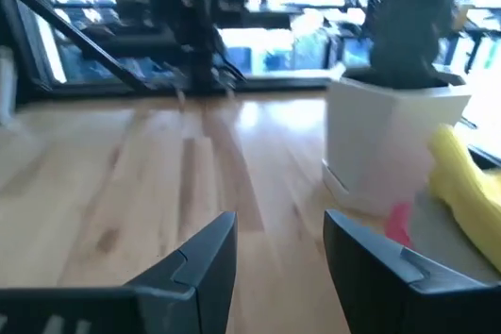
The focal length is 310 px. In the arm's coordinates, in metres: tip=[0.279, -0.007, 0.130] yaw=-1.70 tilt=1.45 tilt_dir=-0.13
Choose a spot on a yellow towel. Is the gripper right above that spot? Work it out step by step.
Yellow towel: pixel (499, 206)
Spot straight below the gripper: below the picture
Offset right in the picture ≈ 0.111 m
Offset up in the picture ≈ 0.038 m
Picture right, in the arm's axes = (cos(yaw), sin(yaw)) = (cos(-1.70), sin(-1.70)) = (-0.129, -0.992)
Picture up, in the arm's axes = (-sin(yaw), cos(yaw)) = (0.992, -0.129)
Move = offset right × picture right + offset up × picture up = 0.111 × (-0.129, -0.992) + 0.038 × (0.992, -0.129) = (0.023, -0.115) m
New position = tip + move = (0.279, -0.007) + (0.023, -0.115) = (0.302, -0.122) m
Length of the move = √(0.023² + (-0.115)²) = 0.117 m
Lined up (within 0.02 m)? 0.117 ≥ 0.02, so no
